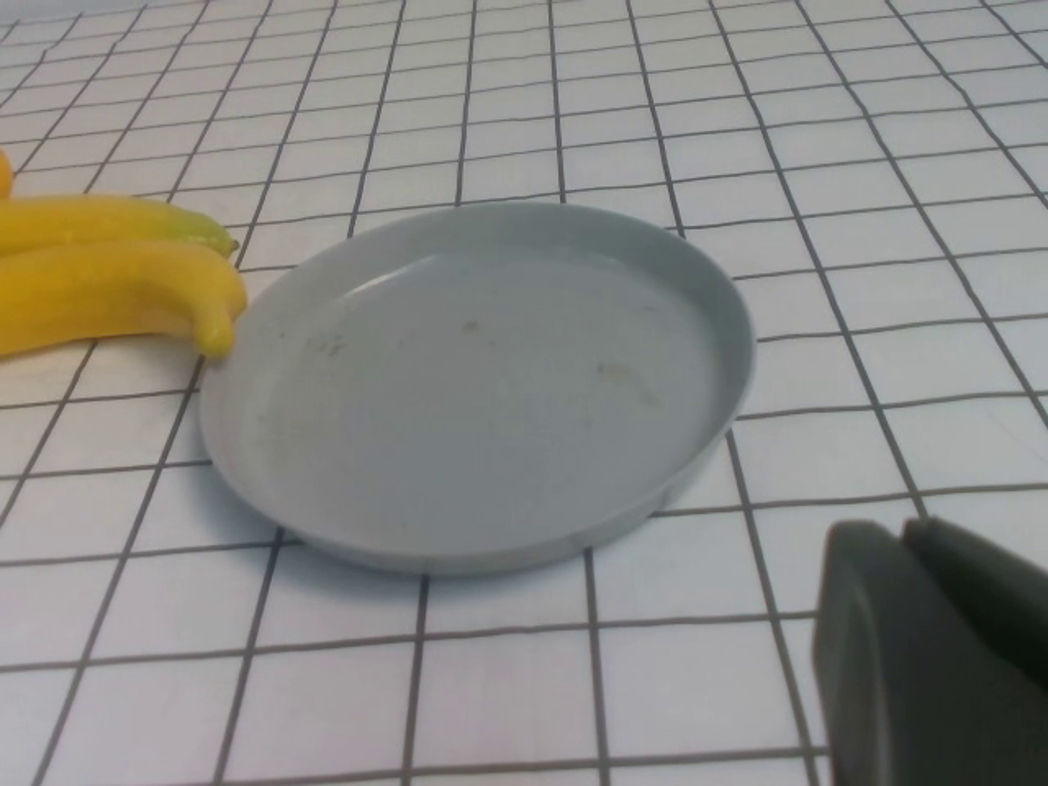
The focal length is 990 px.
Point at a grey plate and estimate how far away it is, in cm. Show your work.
Position in the image: (477, 385)
Edge pixels: (200, 420), (753, 358)
Span in the image = √((753 - 200)² + (420 - 358)²) = 556 px
Physical span ≈ 18.7 cm
Distance from the camera = focal length · physical span / span in the image = 990 · 18.7 / 556 = 33.3 cm
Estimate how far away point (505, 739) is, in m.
0.254
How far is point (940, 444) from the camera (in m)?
0.311
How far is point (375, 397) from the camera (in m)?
0.360
